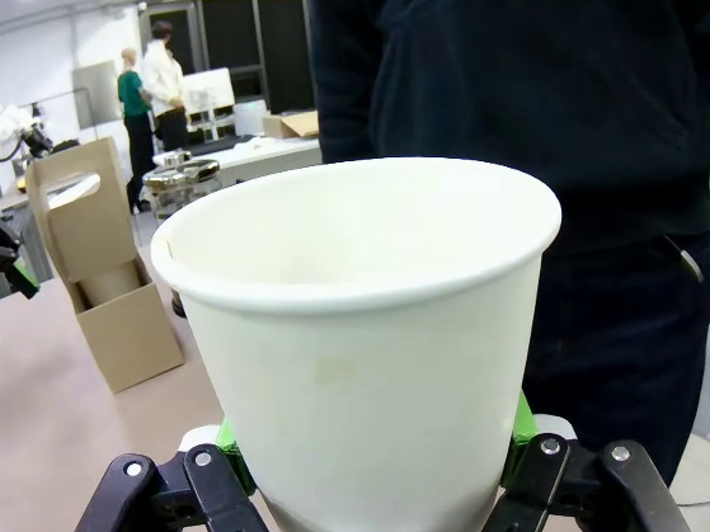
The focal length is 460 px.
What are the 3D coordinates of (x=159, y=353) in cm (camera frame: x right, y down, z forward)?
(-19.0, 8.5, 41.8)

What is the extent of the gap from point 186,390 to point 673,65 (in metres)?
0.461

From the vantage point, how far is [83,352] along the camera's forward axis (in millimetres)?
469

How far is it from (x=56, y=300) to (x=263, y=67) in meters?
6.088

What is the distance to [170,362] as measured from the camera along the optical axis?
1.405 feet

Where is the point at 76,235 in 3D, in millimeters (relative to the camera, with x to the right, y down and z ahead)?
(-284, -31, 414)

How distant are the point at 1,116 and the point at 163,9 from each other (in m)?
4.493

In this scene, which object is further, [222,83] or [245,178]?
[222,83]

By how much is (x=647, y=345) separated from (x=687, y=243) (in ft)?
0.264

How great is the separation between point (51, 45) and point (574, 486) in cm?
635.2

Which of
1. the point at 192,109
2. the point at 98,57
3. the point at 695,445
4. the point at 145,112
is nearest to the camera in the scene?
the point at 695,445

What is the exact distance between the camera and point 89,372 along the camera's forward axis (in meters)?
0.431

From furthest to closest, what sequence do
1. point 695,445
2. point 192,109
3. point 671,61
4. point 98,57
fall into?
point 98,57 → point 192,109 → point 695,445 → point 671,61

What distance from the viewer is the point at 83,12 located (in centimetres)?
447.6

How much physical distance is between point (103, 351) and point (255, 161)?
122.5cm

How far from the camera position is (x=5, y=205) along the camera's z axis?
147.7cm

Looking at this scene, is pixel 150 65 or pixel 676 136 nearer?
pixel 676 136

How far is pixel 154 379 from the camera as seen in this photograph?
1.365ft

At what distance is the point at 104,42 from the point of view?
4813 mm

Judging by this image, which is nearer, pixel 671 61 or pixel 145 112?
pixel 671 61

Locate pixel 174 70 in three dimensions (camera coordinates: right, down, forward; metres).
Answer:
(-1.565, -1.693, 3.566)

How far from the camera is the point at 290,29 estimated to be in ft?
19.547

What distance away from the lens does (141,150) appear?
12.746 ft
